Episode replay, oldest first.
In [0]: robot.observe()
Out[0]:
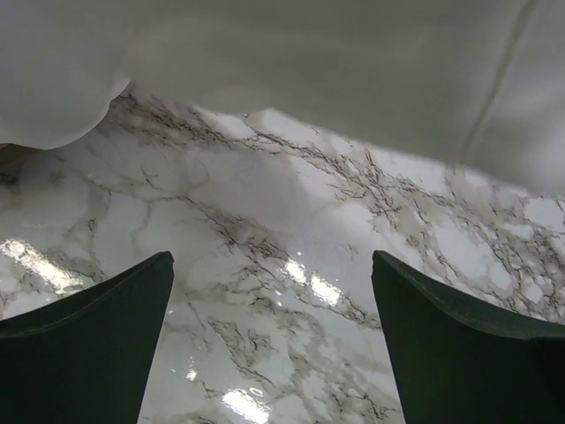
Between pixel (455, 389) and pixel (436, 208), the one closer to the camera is pixel (455, 389).
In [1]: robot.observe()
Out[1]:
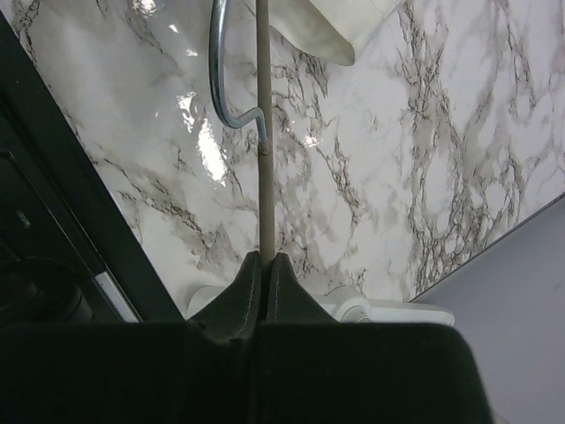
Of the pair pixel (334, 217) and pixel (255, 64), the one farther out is pixel (334, 217).
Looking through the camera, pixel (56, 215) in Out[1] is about 10.2 inches away.
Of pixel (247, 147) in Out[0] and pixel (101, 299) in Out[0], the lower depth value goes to pixel (101, 299) in Out[0].
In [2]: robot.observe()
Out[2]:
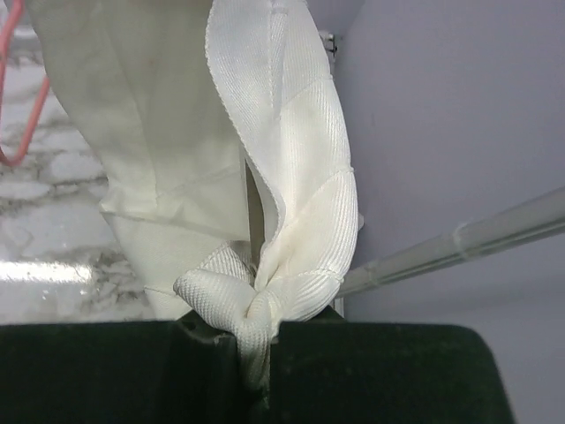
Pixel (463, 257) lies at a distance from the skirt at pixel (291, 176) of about 5.9 inches.
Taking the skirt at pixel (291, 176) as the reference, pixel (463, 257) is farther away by 4.0 inches.
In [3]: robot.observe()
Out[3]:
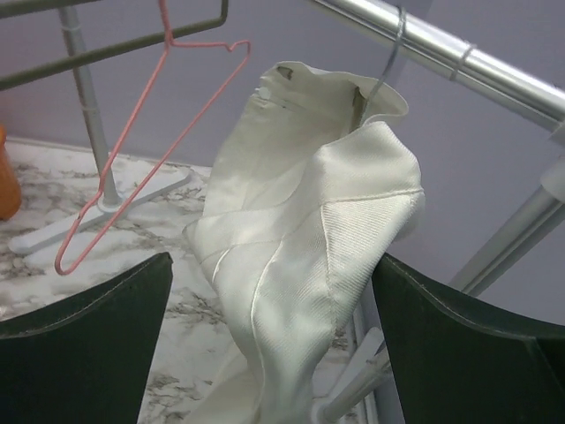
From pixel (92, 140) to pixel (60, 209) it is 8.6 inches.
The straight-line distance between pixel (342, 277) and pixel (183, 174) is 29.1 inches.
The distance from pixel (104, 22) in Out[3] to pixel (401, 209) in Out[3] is 27.7 inches.
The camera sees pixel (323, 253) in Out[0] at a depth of 14.6 inches.
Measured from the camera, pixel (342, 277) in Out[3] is 5.1 inches away.
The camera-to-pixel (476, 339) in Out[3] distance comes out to 2.7 inches.
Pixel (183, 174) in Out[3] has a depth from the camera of 32.0 inches.
